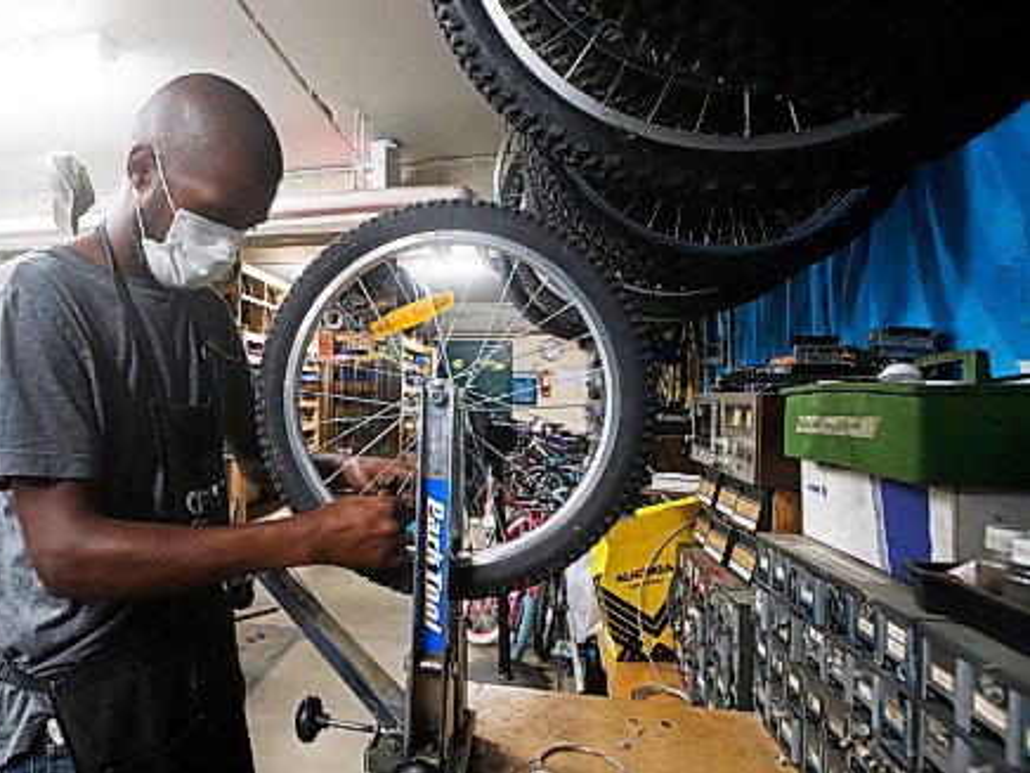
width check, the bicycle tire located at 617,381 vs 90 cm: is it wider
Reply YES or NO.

NO

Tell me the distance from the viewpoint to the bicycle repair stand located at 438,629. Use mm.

832

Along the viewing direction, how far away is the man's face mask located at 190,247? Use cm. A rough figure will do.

95

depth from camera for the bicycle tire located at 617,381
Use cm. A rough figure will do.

89

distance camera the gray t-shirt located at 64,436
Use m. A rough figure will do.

0.79

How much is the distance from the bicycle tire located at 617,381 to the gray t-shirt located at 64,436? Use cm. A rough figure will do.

60

